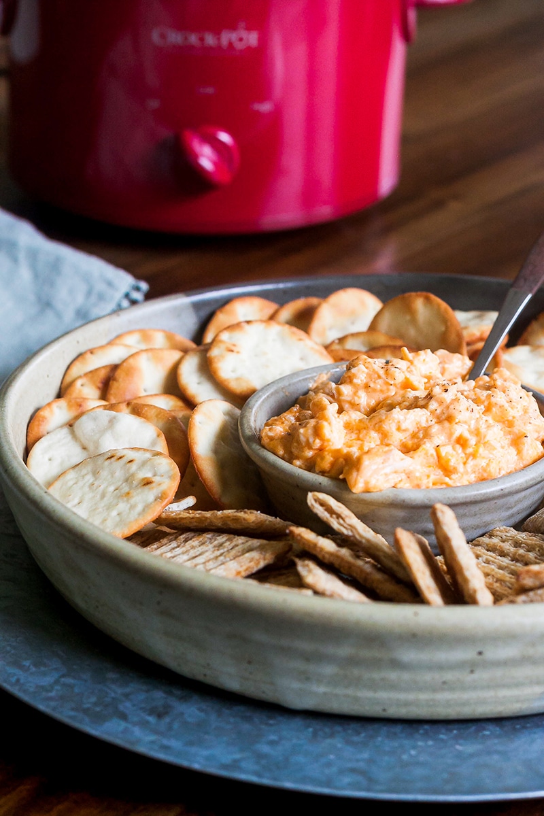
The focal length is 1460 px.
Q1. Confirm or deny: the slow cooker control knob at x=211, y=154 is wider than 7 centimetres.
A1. no

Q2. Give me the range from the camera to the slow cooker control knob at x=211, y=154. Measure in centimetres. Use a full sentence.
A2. The slow cooker control knob at x=211, y=154 has a depth from the camera of 76.1 centimetres.

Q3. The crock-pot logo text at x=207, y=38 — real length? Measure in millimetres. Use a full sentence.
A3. The maximum extent of the crock-pot logo text at x=207, y=38 is roughly 54 millimetres.

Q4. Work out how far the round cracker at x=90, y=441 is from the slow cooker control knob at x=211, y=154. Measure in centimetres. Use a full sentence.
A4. distance from the round cracker at x=90, y=441 to the slow cooker control knob at x=211, y=154 is roughly 22.2 centimetres

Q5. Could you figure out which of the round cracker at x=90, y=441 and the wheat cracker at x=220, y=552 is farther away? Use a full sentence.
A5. For the round cracker at x=90, y=441 versus the wheat cracker at x=220, y=552, the deeper object is the round cracker.

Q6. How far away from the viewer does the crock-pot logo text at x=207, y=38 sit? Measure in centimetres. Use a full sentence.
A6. The z-distance from the camera to the crock-pot logo text at x=207, y=38 is 74.2 centimetres.

